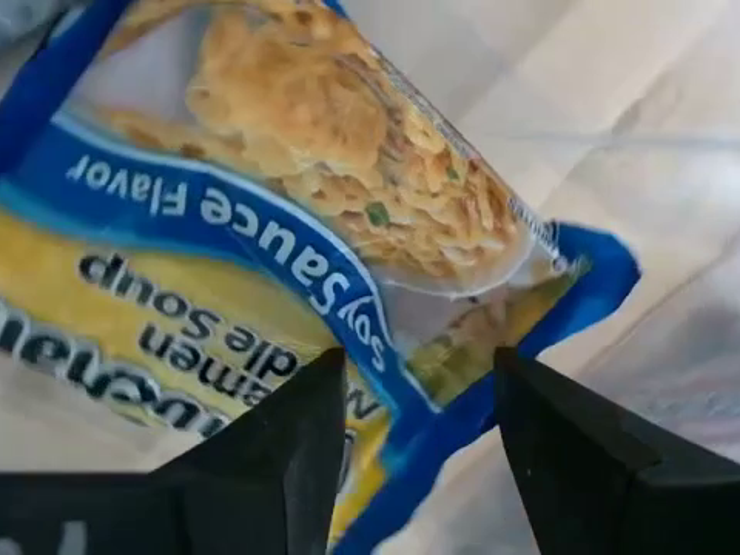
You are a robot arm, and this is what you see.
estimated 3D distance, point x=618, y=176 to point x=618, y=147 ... 1.1 centimetres.
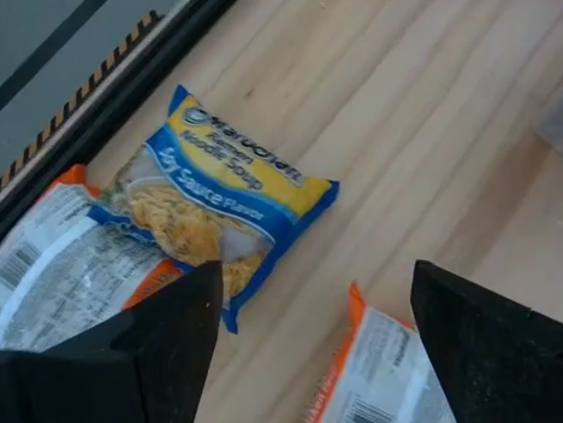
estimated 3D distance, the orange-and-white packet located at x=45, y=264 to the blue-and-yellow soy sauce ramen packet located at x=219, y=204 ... 11.9 centimetres.
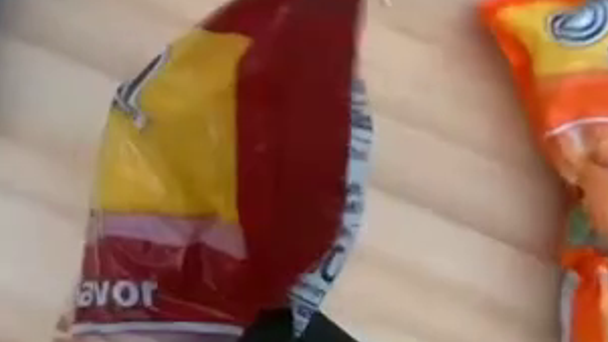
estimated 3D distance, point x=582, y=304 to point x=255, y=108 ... 20.8 centimetres.
